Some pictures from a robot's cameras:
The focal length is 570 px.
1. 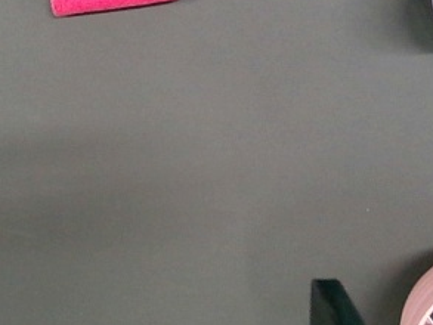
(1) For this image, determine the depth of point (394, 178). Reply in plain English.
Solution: 60.1 centimetres from the camera.
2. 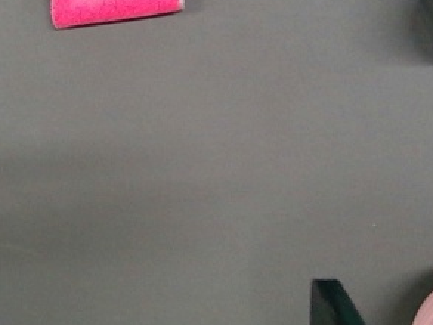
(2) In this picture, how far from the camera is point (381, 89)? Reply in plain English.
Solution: Its depth is about 55.8 centimetres.
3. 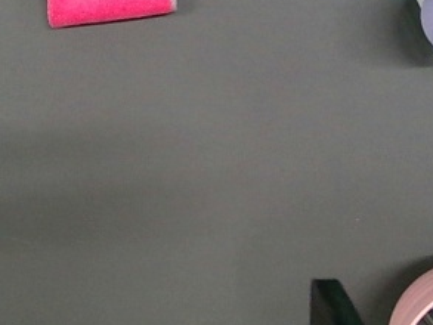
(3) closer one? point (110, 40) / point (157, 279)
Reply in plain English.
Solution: It's point (110, 40).
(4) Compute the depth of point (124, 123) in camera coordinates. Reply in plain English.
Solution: Estimated at 57.0 centimetres.
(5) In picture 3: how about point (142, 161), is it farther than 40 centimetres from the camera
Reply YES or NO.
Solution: YES
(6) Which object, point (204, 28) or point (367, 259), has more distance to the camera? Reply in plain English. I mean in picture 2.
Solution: Point (367, 259), it's more distant.
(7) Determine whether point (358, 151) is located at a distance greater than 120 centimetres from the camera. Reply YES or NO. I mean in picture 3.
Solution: NO
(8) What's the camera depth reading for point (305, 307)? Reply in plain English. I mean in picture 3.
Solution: It's roughly 64.9 centimetres from the lens.
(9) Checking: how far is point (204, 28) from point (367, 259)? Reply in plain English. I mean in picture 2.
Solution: Estimated: 28.8 centimetres.
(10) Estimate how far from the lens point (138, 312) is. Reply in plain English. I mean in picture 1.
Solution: The camera is 63.0 centimetres from point (138, 312).
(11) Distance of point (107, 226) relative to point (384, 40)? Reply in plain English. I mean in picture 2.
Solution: 32.6 centimetres or so.
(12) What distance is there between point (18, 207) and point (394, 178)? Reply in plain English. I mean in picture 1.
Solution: Roughly 38.5 centimetres.
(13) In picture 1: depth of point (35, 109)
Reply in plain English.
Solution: Roughly 55.1 centimetres from the viewpoint.
